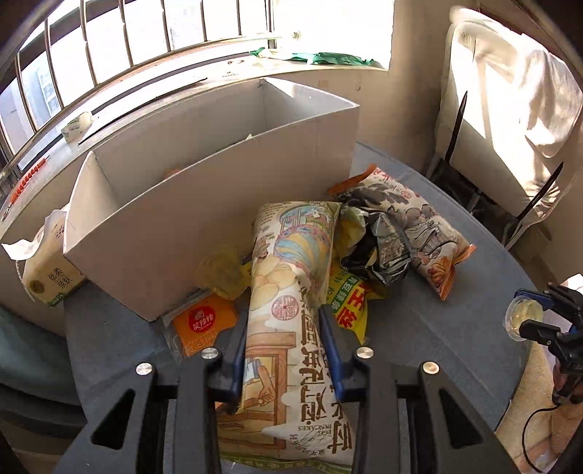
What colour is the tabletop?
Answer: Dark grey
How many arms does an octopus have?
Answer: Eight arms
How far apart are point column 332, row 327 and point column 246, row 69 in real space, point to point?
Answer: Roughly 53.5 centimetres in a straight line.
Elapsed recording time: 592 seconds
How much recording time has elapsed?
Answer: The elapsed recording time is 592 seconds.
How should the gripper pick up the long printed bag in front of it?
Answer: Pinch it gently from both sides so that the soft packaging isn't crushed or torn.
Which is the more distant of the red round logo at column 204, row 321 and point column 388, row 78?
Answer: Probably point column 388, row 78.
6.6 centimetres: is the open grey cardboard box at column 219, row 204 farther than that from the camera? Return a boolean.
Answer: true
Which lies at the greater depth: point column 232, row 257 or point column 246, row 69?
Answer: Farther: point column 246, row 69
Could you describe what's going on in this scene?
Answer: A black robot gripper is reaching over a dark grey table where several shiny snack-like packets lie beside an open box. A curved railing and windows run along the upper left, and a chair with pale fabric draped over it stands at the upper right. Part of another dark mechanical arm is visible at the right edge.
